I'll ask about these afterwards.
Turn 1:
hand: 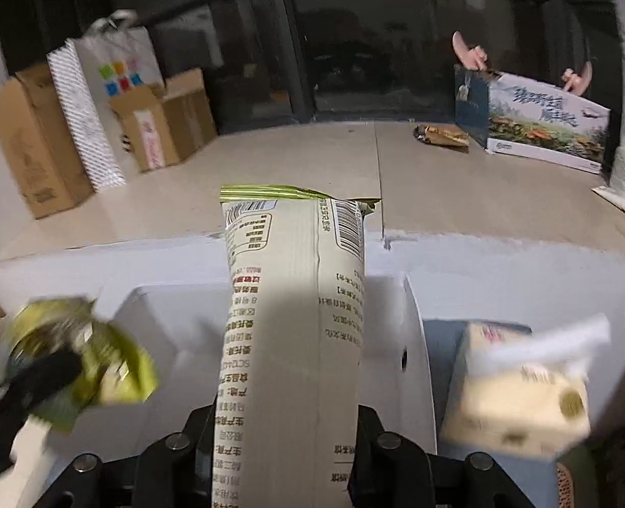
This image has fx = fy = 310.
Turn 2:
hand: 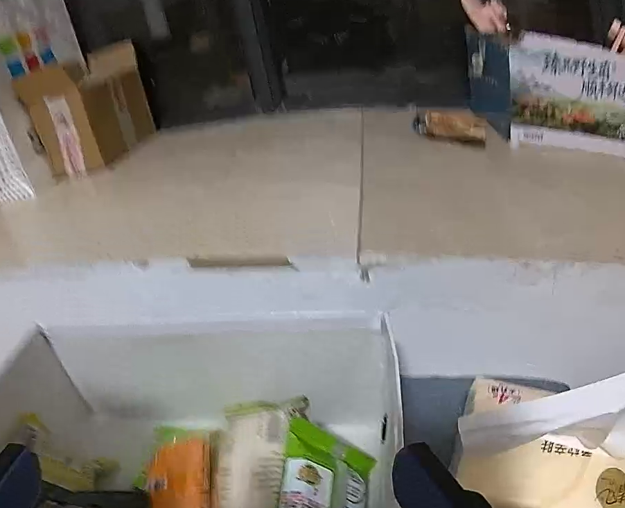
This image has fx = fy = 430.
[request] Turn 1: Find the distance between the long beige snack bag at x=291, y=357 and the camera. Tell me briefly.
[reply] Maybe 3.0 in.
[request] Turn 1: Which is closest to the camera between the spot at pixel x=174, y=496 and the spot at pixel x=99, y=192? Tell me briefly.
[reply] Pretty sure it's the spot at pixel x=174, y=496.
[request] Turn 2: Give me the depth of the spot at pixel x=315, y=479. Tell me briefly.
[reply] 9.7 in or so.
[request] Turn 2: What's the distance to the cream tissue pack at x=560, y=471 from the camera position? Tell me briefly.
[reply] I'd estimate 7.8 in.
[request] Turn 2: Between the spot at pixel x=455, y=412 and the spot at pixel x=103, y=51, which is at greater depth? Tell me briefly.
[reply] the spot at pixel x=103, y=51
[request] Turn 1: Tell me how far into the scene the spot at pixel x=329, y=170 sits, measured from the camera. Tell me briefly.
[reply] Estimated at 18.4 in.
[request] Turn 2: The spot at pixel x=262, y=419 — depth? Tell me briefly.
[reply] 11.5 in.
